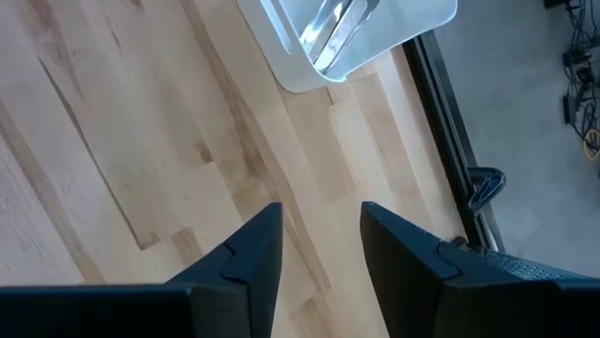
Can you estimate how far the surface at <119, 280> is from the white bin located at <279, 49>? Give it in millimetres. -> 235
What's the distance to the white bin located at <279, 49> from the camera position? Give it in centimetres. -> 27.8
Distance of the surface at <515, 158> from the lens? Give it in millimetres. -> 1938
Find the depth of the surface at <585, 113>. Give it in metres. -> 2.305
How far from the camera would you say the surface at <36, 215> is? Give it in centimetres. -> 23.4
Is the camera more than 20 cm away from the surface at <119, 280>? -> yes
